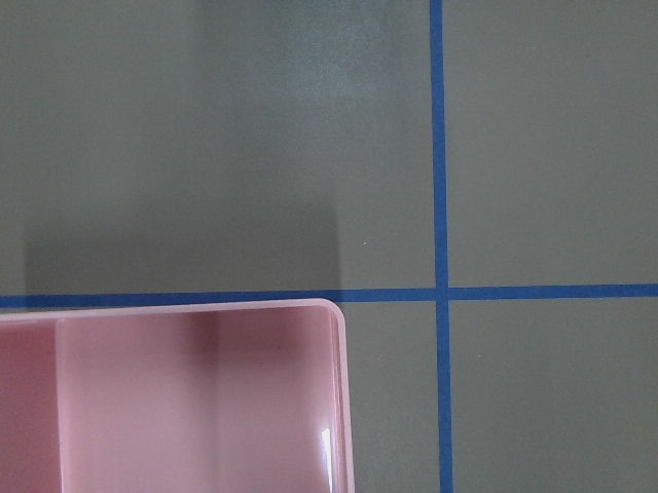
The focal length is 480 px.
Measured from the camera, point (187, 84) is 39cm away.
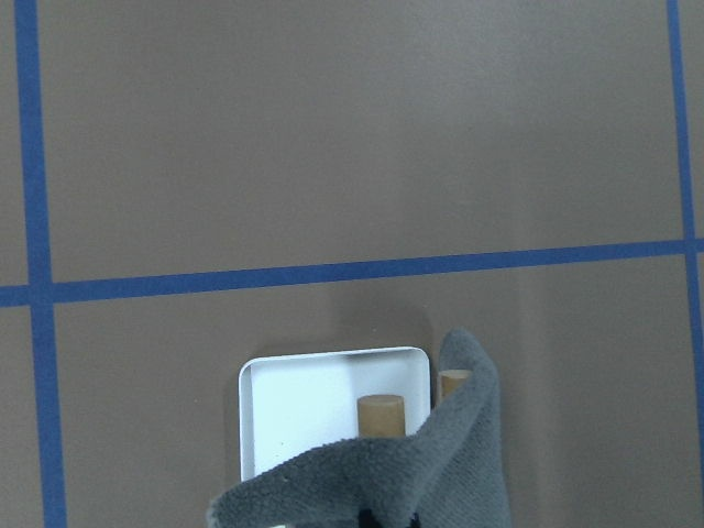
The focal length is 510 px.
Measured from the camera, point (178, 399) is 26cm away.
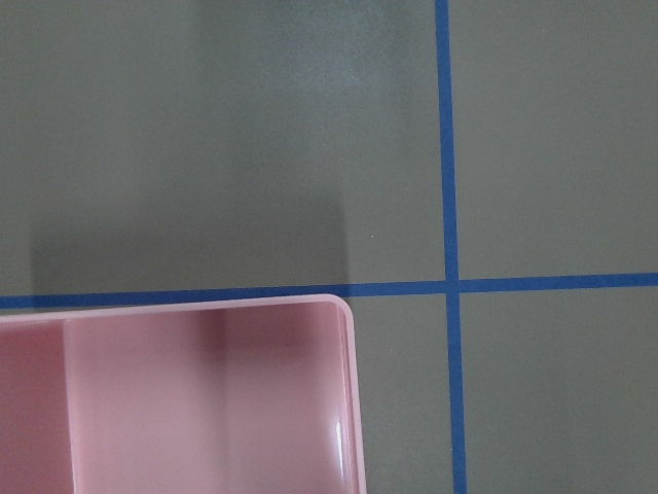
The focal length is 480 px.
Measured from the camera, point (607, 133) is 37cm away.
